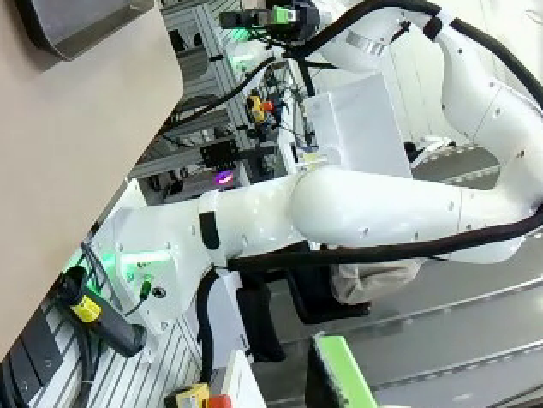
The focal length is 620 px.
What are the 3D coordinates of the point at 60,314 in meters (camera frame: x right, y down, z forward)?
(-0.267, 0.145, 0.757)

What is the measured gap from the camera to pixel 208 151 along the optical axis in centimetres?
249.4

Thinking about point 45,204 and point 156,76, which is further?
point 156,76

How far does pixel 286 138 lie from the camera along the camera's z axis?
102.99 inches

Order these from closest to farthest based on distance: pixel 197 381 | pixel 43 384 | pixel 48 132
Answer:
pixel 48 132, pixel 43 384, pixel 197 381

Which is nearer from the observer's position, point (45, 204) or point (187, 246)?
point (45, 204)

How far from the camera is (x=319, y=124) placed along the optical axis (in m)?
2.858

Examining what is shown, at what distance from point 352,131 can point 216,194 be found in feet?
6.406

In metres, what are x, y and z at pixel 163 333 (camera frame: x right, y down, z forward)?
(-0.180, 0.222, 1.033)

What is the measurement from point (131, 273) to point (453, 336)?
3856mm

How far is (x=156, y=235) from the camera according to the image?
938 mm

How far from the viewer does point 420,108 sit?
5231 millimetres

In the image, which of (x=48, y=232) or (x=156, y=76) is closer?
(x=48, y=232)

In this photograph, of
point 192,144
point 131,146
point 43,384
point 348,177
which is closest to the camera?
point 43,384

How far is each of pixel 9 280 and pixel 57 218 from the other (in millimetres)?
104

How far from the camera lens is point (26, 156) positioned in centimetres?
50.9

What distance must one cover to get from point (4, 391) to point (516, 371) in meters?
4.057

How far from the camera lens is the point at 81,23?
66.6cm

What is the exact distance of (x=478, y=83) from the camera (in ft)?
3.100

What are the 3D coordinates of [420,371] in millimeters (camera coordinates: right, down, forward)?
(1064, 1177, 4217)

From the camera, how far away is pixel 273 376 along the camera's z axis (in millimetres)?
3871

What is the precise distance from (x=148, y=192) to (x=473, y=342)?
2.591 metres

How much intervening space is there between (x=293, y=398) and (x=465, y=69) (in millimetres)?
3137
